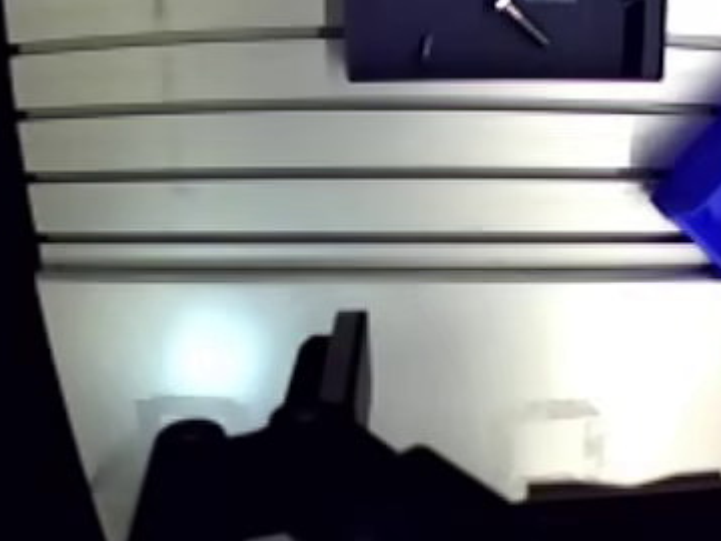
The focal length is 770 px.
Could you estimate how far the spot at pixel (491, 31) is from the camera?

approximately 19.1 in

Could you work out the distance between the spot at pixel (403, 425) and the spot at pixel (523, 59)?

approximately 12.3 in

At what distance from the camera does the spot at pixel (379, 319) appear?

approximately 22.7 in

How far back from the lens is the spot at pixel (165, 305)?

approximately 22.9 in

More than 31 in between the camera and the spot at pixel (399, 63)? Write 1 for yes and 0 for no.

0

Tell me which of the spot at pixel (523, 59) and the spot at pixel (283, 303) is more distant from the lens.

the spot at pixel (283, 303)

The spot at pixel (403, 425) is how far from the camera?

approximately 24.8 in

Between the spot at pixel (283, 303) and the spot at pixel (379, 319), what's the distance?

approximately 2.9 in

